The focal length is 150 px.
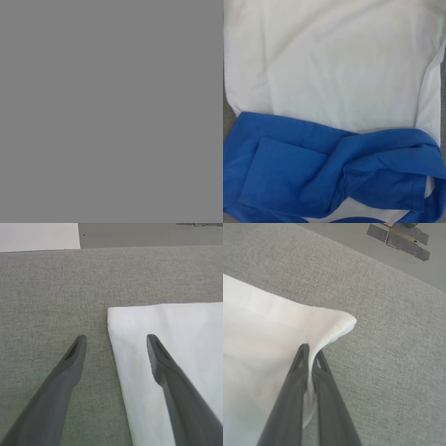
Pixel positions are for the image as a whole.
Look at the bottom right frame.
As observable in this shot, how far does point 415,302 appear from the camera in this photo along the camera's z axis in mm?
149

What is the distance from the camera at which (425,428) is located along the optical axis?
0.127 m

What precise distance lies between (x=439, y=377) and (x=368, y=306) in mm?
80

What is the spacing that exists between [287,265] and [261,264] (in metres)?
0.021

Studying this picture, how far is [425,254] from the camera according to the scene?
576mm

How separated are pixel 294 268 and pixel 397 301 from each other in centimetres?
9.1

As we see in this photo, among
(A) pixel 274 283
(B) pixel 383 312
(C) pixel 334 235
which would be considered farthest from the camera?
(C) pixel 334 235

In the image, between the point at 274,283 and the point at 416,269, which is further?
the point at 416,269

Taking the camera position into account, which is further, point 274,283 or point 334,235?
point 334,235

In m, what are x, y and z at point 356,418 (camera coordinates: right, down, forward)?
(0.015, 0.060, 0.113)

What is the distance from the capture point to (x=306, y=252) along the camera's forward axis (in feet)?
0.422

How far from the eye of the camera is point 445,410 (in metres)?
0.135

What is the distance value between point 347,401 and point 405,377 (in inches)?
1.97

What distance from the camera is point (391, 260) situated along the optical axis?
54.0 centimetres

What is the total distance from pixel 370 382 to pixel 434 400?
0.056 metres

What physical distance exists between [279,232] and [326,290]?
70 mm

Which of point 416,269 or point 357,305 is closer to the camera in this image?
point 357,305

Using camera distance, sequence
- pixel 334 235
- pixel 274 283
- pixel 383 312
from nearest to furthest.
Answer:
pixel 274 283
pixel 383 312
pixel 334 235

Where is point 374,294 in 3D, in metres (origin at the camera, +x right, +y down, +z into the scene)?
(0.033, -0.033, 0.137)

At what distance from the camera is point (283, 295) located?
11.1 centimetres

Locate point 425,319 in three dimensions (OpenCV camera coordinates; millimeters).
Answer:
(76, -13, 146)

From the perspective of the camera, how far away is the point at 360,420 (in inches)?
4.47

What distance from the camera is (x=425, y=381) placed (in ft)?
0.440
